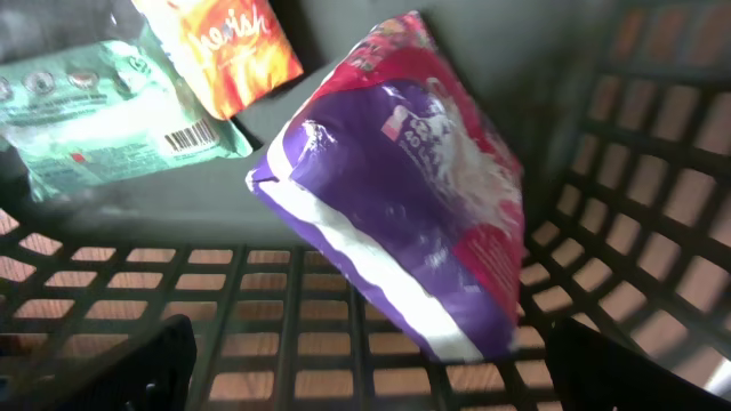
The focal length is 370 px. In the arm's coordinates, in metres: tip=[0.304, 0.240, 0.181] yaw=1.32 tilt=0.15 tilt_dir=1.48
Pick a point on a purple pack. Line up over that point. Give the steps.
Purple pack: pixel (386, 172)
Where the gripper would land: (347, 242)
Error right in the picture ≈ 0.015 m
Error up in the picture ≈ 0.027 m
Picture right, in the arm's axes = (cos(yaw), sin(yaw)) = (cos(1.32), sin(1.32)) = (0.248, 0.969)
Picture up, in the arm's axes = (-sin(yaw), cos(yaw)) = (-0.969, 0.248)
Move = error right × picture right + error up × picture up = 0.015 × (0.248, 0.969) + 0.027 × (-0.969, 0.248) = (-0.022, 0.021) m
Target = tip + move = (0.304, 0.240) + (-0.022, 0.021) = (0.282, 0.261) m
Length of the move = √((-0.022)² + 0.021²) = 0.030 m
Lined up before the move (within 0.02 m)? 0.030 ≥ 0.02, so no
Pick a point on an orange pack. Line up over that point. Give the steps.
Orange pack: pixel (222, 35)
Where the gripper would land: (347, 242)
Error right in the picture ≈ -0.049 m
Error up in the picture ≈ 0.070 m
Picture right, in the arm's axes = (cos(yaw), sin(yaw)) = (cos(1.32), sin(1.32)) = (0.248, 0.969)
Picture up, in the arm's axes = (-sin(yaw), cos(yaw)) = (-0.969, 0.248)
Move = error right × picture right + error up × picture up = -0.049 × (0.248, 0.969) + 0.070 × (-0.969, 0.248) = (-0.080, -0.030) m
Target = tip + move = (0.304, 0.240) + (-0.080, -0.030) = (0.224, 0.210) m
Length of the move = √((-0.080)² + (-0.030)²) = 0.085 m
Lined up before the move (within 0.02 m)? 0.085 ≥ 0.02, so no
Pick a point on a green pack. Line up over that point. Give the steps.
Green pack: pixel (105, 119)
Where the gripper would land: (347, 242)
Error right in the picture ≈ -0.114 m
Error up in the picture ≈ 0.032 m
Picture right, in the arm's axes = (cos(yaw), sin(yaw)) = (cos(1.32), sin(1.32)) = (0.248, 0.969)
Picture up, in the arm's axes = (-sin(yaw), cos(yaw)) = (-0.969, 0.248)
Move = error right × picture right + error up × picture up = -0.114 × (0.248, 0.969) + 0.032 × (-0.969, 0.248) = (-0.059, -0.103) m
Target = tip + move = (0.304, 0.240) + (-0.059, -0.103) = (0.245, 0.137) m
Length of the move = √((-0.059)² + (-0.103)²) = 0.119 m
Lined up before the move (within 0.02 m)? 0.119 ≥ 0.02, so no
